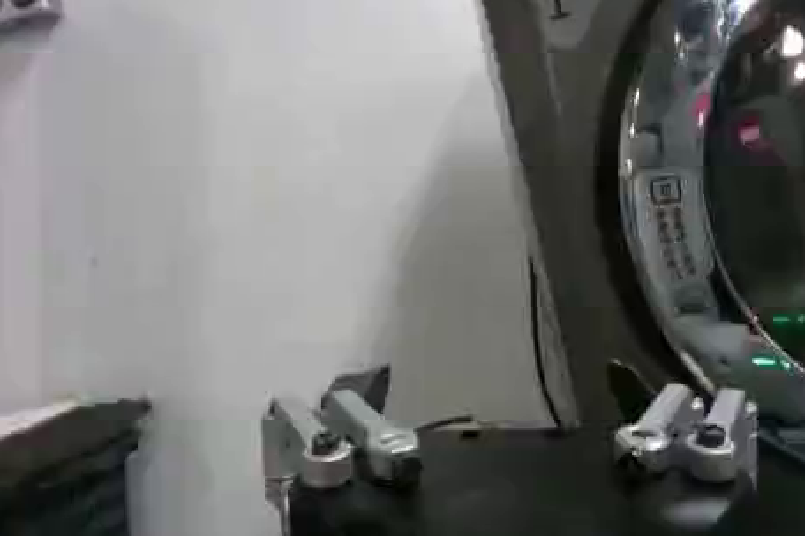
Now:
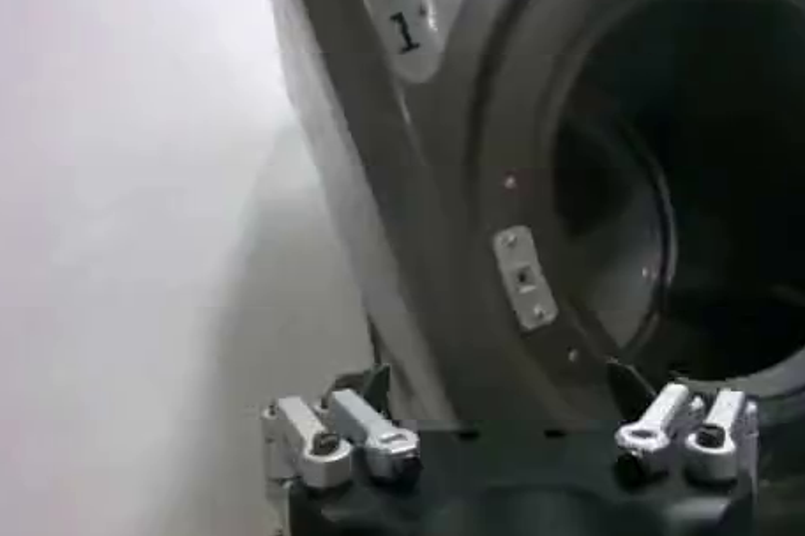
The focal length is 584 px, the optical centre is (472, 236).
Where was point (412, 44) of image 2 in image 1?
[563, 13]
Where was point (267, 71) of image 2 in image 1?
[465, 21]
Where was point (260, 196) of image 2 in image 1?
[448, 135]
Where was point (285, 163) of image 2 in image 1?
[472, 106]
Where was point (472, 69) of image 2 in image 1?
[615, 37]
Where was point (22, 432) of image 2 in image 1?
[260, 303]
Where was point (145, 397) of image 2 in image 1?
[345, 292]
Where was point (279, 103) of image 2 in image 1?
[472, 51]
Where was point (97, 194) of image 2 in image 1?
[323, 124]
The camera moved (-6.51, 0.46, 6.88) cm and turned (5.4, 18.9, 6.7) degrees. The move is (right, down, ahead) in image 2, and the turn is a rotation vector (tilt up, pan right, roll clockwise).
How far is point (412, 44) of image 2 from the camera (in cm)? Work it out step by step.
Same point in image 1: (563, 13)
Lens distortion: small
Without the rotation = (563, 13) rotated by (-5.4, -18.9, -6.7) degrees = (346, 75)
Parallax in x = 346 - 412 = -66 px
Pixels from centre = 346 - 472 = -126 px
Depth = (focal length · move right - pixels from centre · move ahead) / parallax = (584 · (-6.51) - (-126) · 6.88) / (-66) = (-3801.84 - (-866.88)) / (-66) = -2934.96 / (-66) = 44.5 cm
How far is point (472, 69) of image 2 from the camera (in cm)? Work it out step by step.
Same point in image 1: (615, 37)
Lens distortion: small
Without the rotation = (615, 37) rotated by (-5.4, -18.9, -6.7) degrees = (399, 97)
Parallax in x = 399 - 472 = -73 px
Pixels from centre = 399 - 472 = -73 px
Depth = (focal length · move right - pixels from centre · move ahead) / parallax = (584 · (-6.51) - (-73) · 6.88) / (-73) = (-3801.84 - (-502.24)) / (-73) = -3299.6 / (-73) = 45.2 cm
